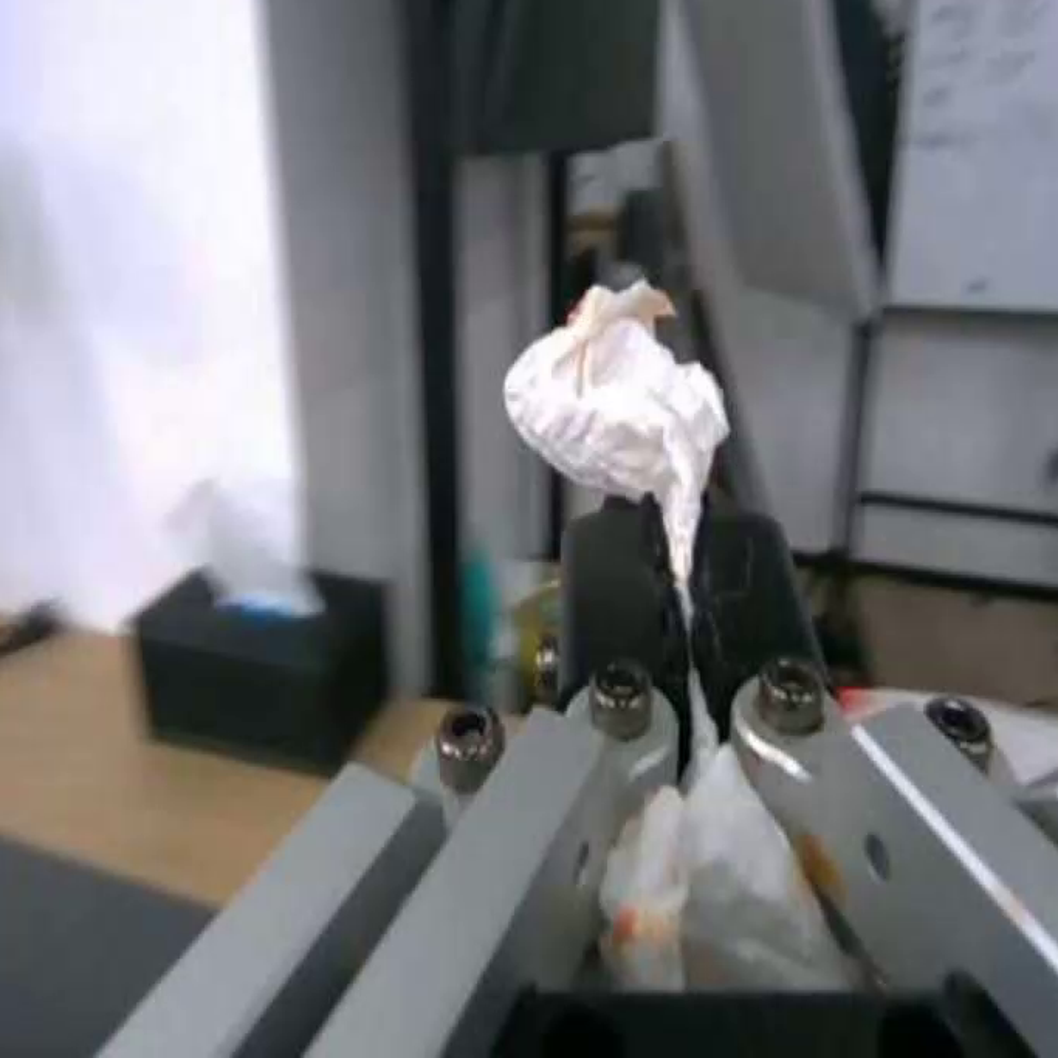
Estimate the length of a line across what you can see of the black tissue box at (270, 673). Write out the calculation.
Real size ≈ 21.7 cm
Edge pixels: (141, 673), (386, 673)
Size in the image = 386 − 141 = 245 px
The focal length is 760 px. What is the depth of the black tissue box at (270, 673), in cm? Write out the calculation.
Depth = focal length × real size ÷ size in the image = 760 × 21.7 ÷ 245 = 67.3 cm
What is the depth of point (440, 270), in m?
0.762
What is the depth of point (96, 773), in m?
0.676
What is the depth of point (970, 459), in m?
2.827
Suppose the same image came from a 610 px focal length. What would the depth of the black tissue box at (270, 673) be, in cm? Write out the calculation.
Depth = focal length × real size ÷ size in the image = 610 × 21.7 ÷ 245 = 54.0 cm
